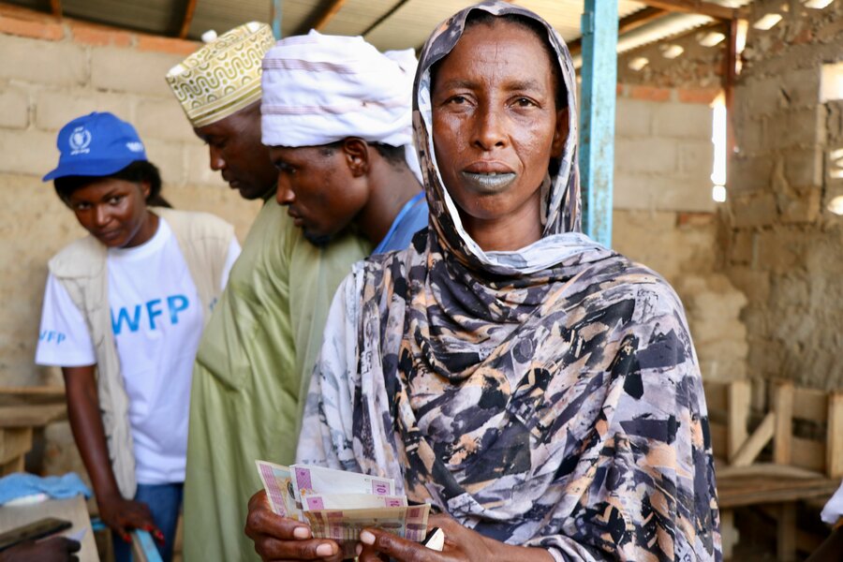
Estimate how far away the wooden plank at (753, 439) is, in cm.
475.8
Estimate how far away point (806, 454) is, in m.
4.633
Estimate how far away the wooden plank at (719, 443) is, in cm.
494.9
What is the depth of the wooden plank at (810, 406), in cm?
460.9
